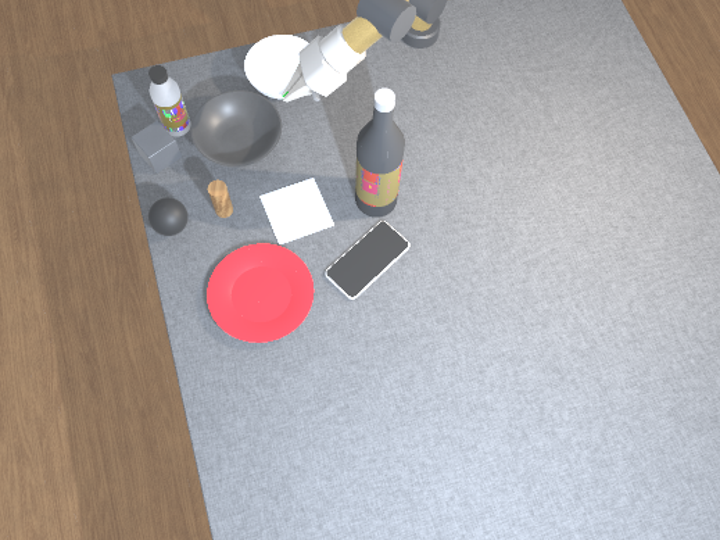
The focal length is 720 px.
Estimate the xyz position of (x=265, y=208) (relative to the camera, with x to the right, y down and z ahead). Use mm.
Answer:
(-169, -109, 1287)

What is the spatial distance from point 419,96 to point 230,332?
58.5 centimetres

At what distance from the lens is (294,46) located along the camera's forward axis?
4.565ft

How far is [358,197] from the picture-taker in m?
1.259

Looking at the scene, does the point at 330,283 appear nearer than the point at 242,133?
Yes

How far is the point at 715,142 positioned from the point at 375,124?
1.464m

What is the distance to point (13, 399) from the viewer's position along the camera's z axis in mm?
1769

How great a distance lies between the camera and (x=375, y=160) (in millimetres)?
1115

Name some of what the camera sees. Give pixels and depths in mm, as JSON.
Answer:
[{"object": "bowl", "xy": [236, 128], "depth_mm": 1350}, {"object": "block", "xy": [157, 146], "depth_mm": 1271}, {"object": "tile", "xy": [296, 211], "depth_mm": 1287}, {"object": "phone", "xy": [366, 260], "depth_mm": 1246}]

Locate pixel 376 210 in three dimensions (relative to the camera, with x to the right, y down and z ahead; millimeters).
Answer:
(29, -105, 1263)

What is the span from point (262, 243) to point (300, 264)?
76 millimetres

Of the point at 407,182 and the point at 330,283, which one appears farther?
the point at 407,182

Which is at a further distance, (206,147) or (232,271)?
(206,147)

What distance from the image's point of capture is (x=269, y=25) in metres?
2.236

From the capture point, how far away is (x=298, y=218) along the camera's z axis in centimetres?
128.1

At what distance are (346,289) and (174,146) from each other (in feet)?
1.321

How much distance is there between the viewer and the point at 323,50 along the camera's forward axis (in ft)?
3.614

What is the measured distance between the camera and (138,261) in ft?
6.293
